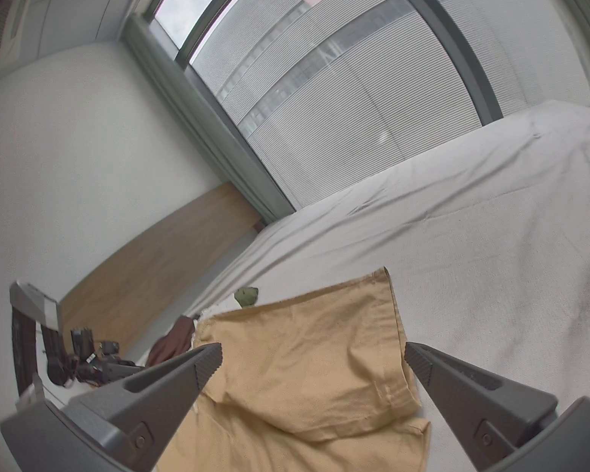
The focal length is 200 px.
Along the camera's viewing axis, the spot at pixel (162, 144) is 1210 mm out.
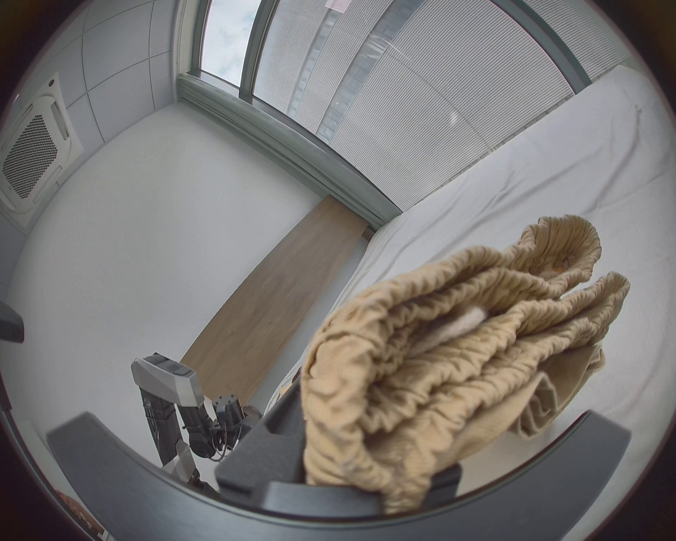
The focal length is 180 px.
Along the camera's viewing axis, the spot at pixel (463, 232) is 471 mm out.
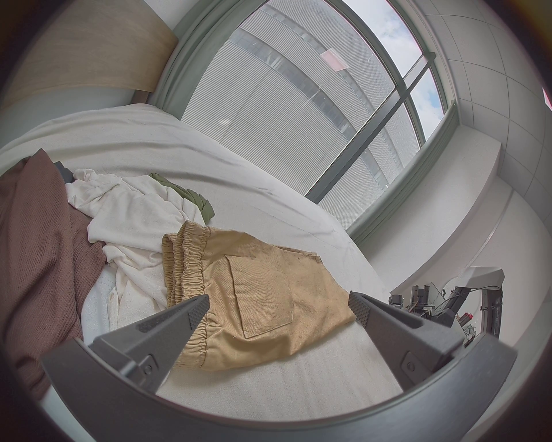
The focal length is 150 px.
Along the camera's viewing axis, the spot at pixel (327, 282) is 422 mm out.
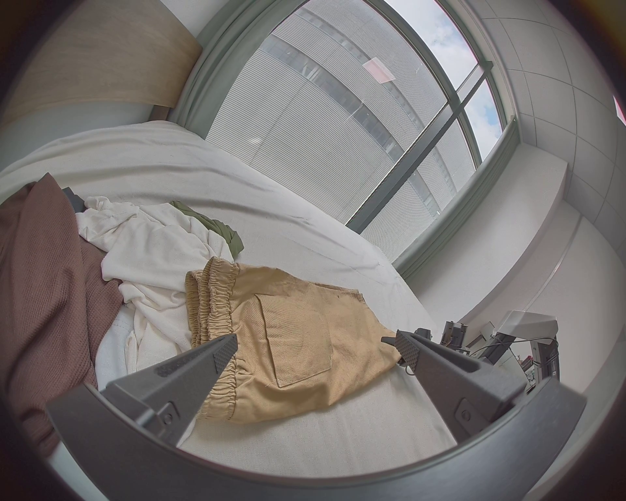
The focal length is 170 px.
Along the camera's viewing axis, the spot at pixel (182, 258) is 174 mm out.
